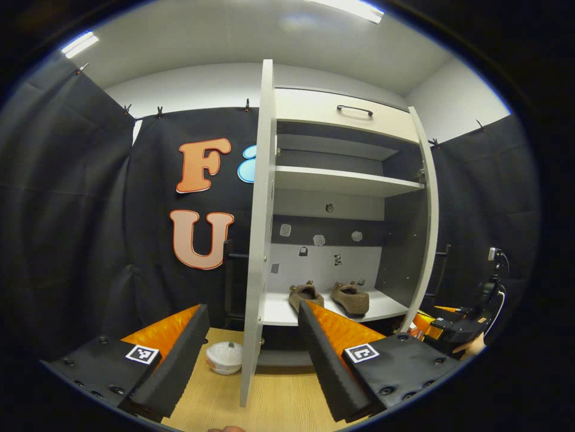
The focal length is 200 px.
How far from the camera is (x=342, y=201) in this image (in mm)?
790

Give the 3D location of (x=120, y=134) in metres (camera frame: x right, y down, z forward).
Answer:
(-0.916, -0.552, 0.676)

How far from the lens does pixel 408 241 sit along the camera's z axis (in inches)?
24.40

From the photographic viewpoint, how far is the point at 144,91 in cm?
88.7

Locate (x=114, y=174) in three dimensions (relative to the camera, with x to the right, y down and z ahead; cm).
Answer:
(-85.5, -25.3, 65.1)

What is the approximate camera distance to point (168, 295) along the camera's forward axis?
0.852 meters

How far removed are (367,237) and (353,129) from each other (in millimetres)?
504

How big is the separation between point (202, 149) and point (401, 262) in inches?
44.27

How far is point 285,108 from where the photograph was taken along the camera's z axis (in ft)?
1.711

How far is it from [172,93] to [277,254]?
4.781ft

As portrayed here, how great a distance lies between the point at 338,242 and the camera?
0.786 m

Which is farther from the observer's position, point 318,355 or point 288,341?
point 288,341

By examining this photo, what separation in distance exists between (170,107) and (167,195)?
0.773m

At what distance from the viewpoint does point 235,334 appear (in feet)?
2.594

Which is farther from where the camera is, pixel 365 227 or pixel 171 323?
pixel 365 227

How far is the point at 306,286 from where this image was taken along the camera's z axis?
630 millimetres

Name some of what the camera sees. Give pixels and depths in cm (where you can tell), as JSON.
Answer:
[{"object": "white bowl", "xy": [224, 357], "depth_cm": 47.1}, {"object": "wooden floor", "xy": [283, 401]}]

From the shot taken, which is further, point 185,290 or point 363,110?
point 185,290
